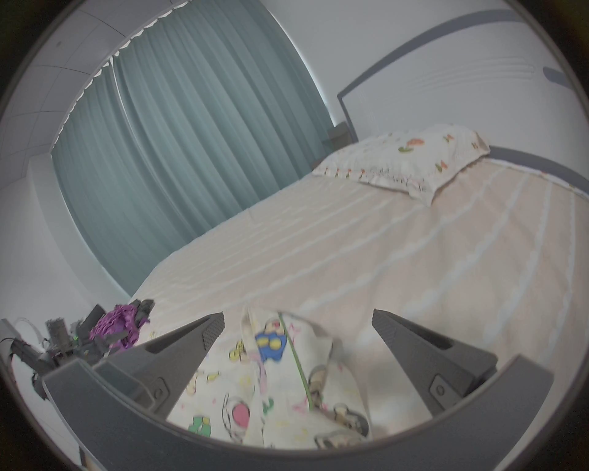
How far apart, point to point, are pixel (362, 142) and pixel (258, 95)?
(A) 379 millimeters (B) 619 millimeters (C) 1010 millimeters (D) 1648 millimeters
C
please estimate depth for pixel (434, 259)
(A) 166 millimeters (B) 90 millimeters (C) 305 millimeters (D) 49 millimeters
A
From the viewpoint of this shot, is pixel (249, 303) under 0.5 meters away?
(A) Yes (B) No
A
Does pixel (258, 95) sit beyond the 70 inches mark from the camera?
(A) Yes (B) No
B
